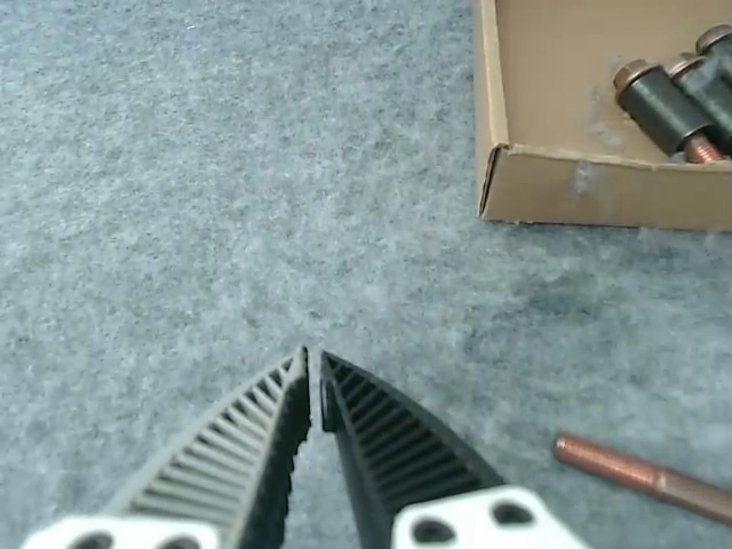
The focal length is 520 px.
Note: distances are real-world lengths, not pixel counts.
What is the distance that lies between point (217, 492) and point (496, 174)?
0.129 m

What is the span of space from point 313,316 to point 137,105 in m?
0.140

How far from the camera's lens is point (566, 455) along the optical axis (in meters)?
0.153

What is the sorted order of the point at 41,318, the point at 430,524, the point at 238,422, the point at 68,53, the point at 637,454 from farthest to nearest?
the point at 68,53
the point at 41,318
the point at 637,454
the point at 238,422
the point at 430,524

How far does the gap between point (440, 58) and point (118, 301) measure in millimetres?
173

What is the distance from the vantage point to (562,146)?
0.682 feet

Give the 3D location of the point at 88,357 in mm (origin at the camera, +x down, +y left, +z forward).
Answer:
(29, 99, 186)

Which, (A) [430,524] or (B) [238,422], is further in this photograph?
(B) [238,422]

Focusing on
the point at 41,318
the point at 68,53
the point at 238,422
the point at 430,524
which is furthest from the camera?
the point at 68,53

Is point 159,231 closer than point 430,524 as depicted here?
No

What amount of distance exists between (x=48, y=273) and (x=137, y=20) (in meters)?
0.148

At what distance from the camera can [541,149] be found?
0.519ft

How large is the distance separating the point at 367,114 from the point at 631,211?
11.3cm

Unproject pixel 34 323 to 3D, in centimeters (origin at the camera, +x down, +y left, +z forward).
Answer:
(1.7, 12.3, 19.4)

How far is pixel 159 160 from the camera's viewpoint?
0.736ft

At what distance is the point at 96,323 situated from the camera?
0.192 meters

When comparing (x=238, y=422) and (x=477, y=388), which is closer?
(x=238, y=422)

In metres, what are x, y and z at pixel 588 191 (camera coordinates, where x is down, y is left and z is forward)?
(-0.028, -0.074, 0.171)

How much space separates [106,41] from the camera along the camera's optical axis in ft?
0.867

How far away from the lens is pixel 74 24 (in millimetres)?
273

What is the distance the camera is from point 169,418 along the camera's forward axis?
174 mm

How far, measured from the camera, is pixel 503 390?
0.167 m

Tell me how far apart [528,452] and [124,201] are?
18.2 centimetres
